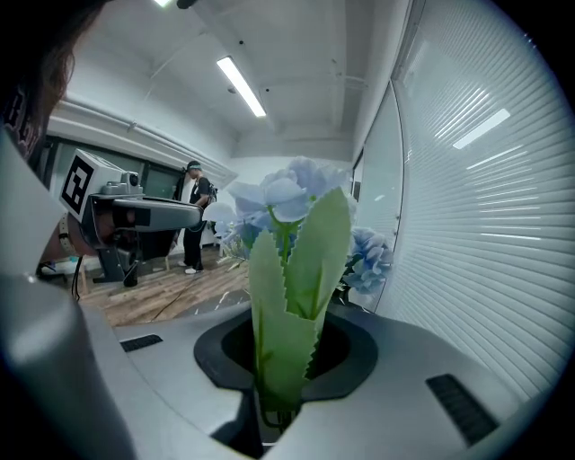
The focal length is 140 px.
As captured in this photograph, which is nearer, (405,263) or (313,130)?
(405,263)

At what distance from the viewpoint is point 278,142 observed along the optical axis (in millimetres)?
2909

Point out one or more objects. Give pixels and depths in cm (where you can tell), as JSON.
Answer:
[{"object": "person", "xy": [195, 193]}, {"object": "leaves", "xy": [296, 278], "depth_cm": 5.4}, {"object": "blooms", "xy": [292, 194]}]

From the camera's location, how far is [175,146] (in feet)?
5.605

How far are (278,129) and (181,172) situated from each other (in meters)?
2.442

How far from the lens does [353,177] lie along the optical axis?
2584mm

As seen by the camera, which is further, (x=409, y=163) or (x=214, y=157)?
(x=214, y=157)

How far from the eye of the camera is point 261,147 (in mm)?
2999

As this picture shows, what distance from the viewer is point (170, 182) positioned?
88.03 inches

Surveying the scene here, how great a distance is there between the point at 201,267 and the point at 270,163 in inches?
101.88

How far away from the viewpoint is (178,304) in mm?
1099

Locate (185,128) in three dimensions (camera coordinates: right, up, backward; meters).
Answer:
(-1.965, 1.940, -1.847)

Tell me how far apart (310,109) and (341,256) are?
11.104 feet

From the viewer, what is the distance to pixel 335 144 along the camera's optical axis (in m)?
2.647

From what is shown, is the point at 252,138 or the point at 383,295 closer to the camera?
the point at 383,295

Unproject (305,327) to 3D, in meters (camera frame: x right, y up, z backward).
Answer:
(0.007, -0.040, -0.048)

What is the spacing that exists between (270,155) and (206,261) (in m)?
2.692

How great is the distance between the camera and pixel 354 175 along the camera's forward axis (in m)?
2.576
